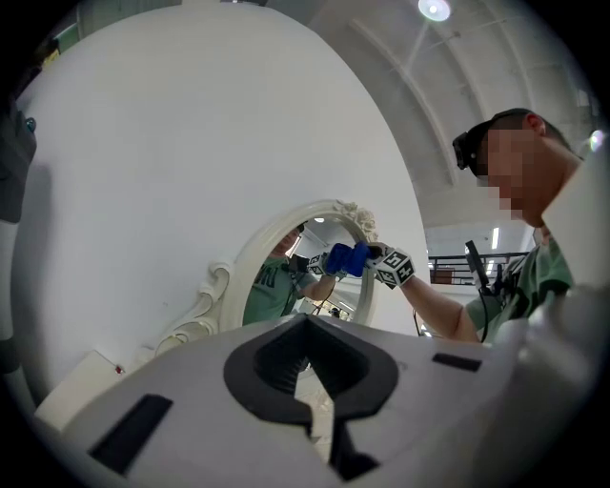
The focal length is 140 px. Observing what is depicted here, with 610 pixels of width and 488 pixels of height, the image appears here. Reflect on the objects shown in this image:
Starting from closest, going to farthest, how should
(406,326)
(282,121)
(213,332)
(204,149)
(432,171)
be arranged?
(213,332)
(204,149)
(282,121)
(406,326)
(432,171)

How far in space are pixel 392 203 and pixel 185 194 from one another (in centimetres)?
97.8

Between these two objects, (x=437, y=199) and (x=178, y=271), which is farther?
(x=437, y=199)

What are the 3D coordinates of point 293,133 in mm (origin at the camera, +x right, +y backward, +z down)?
(-41, -424, -379)

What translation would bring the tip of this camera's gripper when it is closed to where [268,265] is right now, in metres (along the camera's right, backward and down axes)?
(-0.103, -0.254, 0.002)

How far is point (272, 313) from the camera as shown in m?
0.366

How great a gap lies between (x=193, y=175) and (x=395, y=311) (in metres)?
1.067

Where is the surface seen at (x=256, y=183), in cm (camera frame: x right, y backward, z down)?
(-12.6, -35.2, -15.9)

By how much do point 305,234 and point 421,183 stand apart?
535.1cm

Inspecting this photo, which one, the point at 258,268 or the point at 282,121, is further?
the point at 282,121

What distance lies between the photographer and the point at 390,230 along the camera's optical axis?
2.418 feet

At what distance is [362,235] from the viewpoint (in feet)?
1.756

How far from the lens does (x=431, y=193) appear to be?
359.7 centimetres

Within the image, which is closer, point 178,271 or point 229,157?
point 178,271

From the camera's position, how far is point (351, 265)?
438 millimetres

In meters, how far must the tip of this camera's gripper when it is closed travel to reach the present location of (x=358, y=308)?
0.532

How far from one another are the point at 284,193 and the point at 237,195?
12.9cm

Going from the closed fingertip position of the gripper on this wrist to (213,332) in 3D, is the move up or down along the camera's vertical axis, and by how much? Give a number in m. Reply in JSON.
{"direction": "down", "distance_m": 0.132}

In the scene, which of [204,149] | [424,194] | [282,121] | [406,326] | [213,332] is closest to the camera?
[213,332]

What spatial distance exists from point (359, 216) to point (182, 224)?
1.736 ft

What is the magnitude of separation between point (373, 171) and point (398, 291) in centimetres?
71.1

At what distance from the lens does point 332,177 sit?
1.651 feet

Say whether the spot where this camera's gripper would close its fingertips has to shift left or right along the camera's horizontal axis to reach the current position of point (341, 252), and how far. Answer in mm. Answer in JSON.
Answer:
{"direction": "right", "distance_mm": 118}

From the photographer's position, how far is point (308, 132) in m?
0.461

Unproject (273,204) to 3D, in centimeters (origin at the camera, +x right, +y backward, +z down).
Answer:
(-8.6, -37.3, -10.6)

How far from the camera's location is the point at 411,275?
341mm

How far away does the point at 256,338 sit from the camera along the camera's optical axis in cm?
7.3
